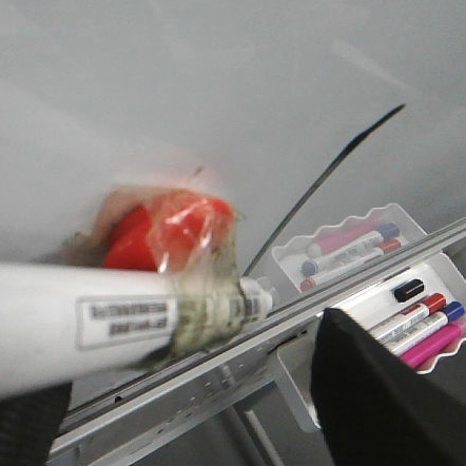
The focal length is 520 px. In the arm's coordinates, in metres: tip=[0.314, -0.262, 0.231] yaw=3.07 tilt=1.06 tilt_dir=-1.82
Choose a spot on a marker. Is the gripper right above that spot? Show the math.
Marker: pixel (390, 328)
Going straight down, the gripper lands at: (193, 339)
Error right in the image ≈ 0.294 m
Error up in the image ≈ 0.164 m
Image right, in the arm's axes = (cos(yaw), sin(yaw)) = (cos(3.07), sin(3.07)) = (-0.997, 0.072)
Image up, in the arm's axes = (-sin(yaw), cos(yaw)) = (-0.072, -0.997)
Move = error right × image right + error up × image up = 0.294 × (-0.997, 0.072) + 0.164 × (-0.072, -0.997) = (-0.305, -0.142) m
Goal = tip + move = (0.314, -0.262) + (-0.305, -0.142) = (0.009, -0.404) m
Distance to move = √((-0.305)² + (-0.142)²) = 0.336 m
Lined up (within 0.02 m)? 0.336 ≥ 0.02, so no
